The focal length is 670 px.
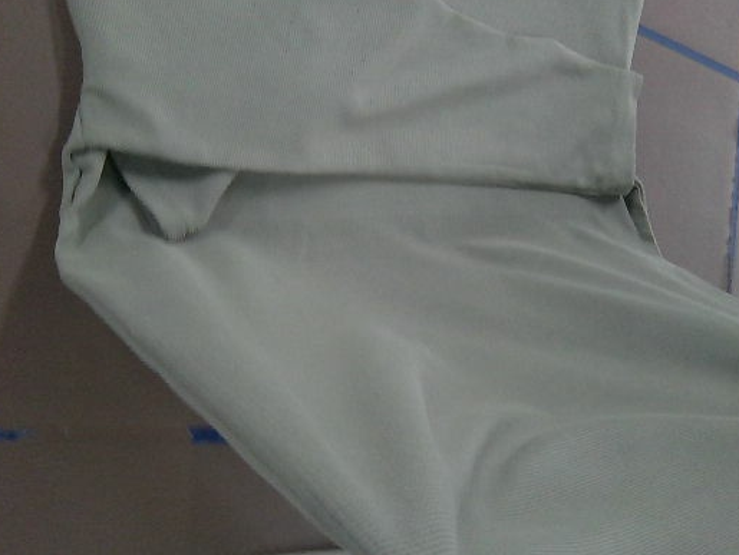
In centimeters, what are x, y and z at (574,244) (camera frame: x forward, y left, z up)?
(51.6, -16.0, 2.6)

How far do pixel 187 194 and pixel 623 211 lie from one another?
0.36m

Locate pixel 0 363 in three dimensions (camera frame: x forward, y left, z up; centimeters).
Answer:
(36.7, 20.0, -4.7)

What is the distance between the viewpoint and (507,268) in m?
0.48

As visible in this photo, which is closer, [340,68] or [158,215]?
[158,215]

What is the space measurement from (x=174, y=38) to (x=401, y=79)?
5.74 inches

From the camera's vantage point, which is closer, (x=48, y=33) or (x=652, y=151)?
(x=48, y=33)

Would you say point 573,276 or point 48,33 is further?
point 573,276

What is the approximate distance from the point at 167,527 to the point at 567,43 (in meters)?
0.46

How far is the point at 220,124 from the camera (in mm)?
396

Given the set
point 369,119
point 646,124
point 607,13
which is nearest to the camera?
point 369,119

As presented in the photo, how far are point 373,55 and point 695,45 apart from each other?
0.37m

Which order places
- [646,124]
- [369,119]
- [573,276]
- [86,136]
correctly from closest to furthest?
[86,136] → [369,119] → [573,276] → [646,124]

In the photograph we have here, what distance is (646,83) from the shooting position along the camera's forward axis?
59.5 cm

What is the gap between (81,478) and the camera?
38.1cm

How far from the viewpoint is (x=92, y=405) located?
1.263 ft

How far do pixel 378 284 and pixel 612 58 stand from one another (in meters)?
0.29

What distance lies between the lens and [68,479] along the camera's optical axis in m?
0.38

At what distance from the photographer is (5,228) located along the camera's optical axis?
1.223 ft

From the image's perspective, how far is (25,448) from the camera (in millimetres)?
370

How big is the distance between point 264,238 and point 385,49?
15.2 cm

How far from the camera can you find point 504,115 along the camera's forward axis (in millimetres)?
502

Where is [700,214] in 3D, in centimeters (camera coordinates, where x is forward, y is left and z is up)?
(63.0, -31.8, 6.1)
